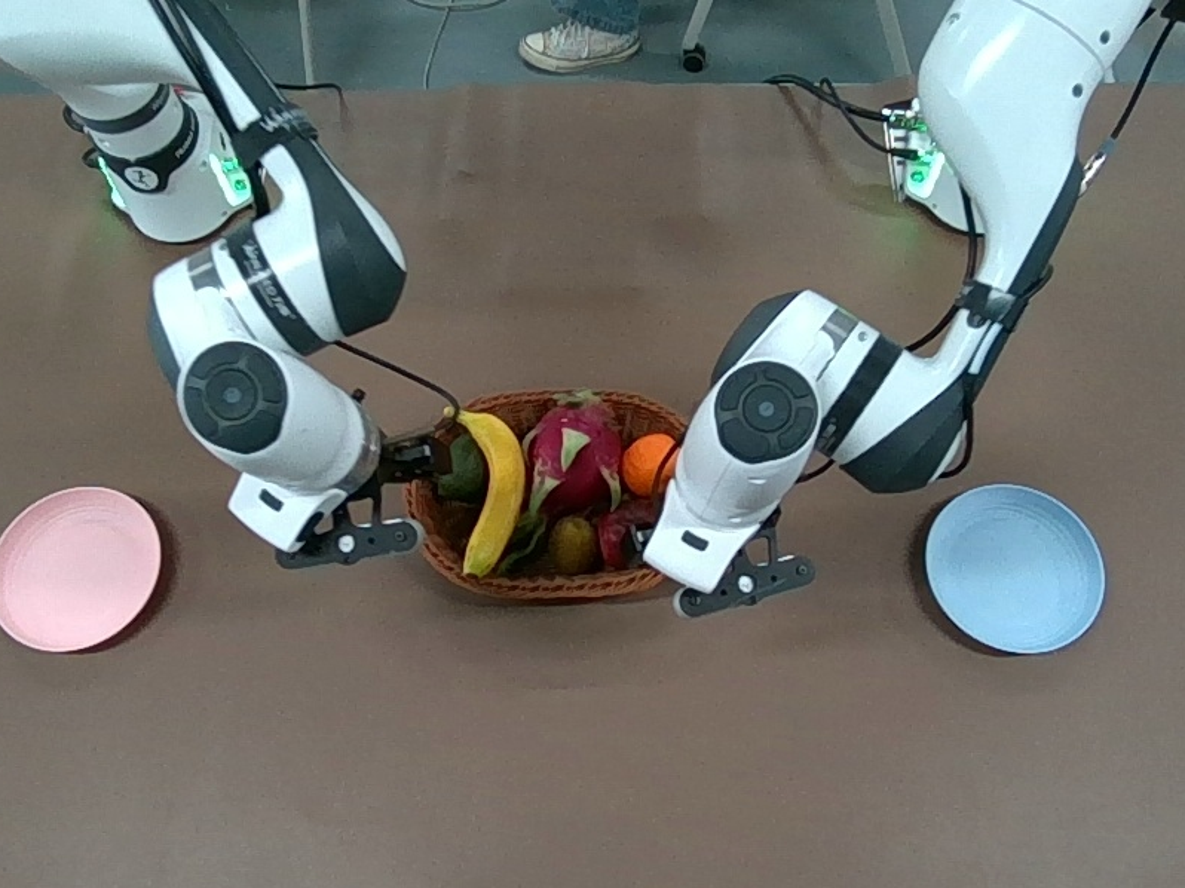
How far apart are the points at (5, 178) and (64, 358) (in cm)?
30.7
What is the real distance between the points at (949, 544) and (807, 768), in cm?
30.6
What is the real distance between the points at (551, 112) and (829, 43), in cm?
146.2
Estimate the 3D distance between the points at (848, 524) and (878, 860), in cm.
37.1
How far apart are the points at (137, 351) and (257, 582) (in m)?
0.359
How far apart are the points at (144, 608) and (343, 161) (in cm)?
65.7
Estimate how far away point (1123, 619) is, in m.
1.085
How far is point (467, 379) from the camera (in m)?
1.214
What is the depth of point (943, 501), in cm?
114.3
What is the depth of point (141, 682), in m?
1.087
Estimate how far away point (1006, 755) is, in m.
1.042
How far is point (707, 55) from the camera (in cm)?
240.2
